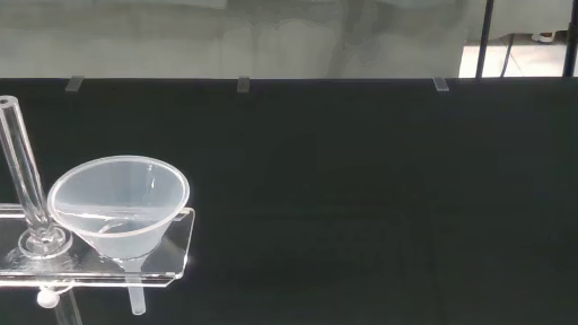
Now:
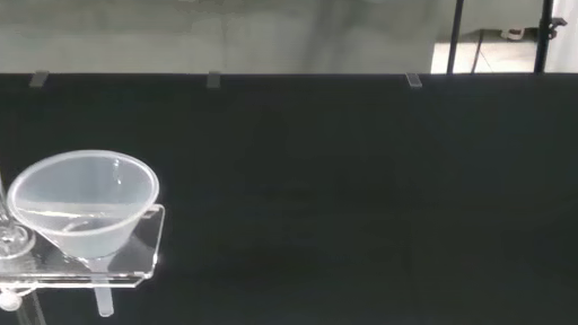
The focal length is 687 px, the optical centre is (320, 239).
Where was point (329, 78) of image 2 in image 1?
[356, 83]
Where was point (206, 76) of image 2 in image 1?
[236, 81]
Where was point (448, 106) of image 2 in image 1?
[475, 111]
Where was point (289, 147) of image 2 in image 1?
[316, 151]
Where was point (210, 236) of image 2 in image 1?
[238, 238]
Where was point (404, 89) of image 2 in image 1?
[431, 94]
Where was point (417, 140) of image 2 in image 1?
[443, 144]
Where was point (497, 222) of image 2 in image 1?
[522, 227]
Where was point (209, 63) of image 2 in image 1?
[239, 68]
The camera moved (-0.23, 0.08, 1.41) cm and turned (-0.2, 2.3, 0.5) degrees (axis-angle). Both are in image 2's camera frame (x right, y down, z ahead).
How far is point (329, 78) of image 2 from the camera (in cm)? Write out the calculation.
Match in image 1: (356, 83)
Lens distortion: small
With the camera's turn undone = (356, 83) rotated by (0.2, -2.3, -0.5) degrees = (327, 80)
Disparity in x = 327 - 329 = -2 px, too small to triangulate
Depth by eye ≈ 103.1 cm
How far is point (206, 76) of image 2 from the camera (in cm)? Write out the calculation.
Match in image 1: (236, 81)
Lens distortion: small
With the camera's turn undone = (236, 81) rotated by (0.2, -2.3, -0.5) degrees = (206, 78)
Disparity in y = 78 - 76 = 2 px, too small to triangulate
Depth by eye ≈ 102.1 cm
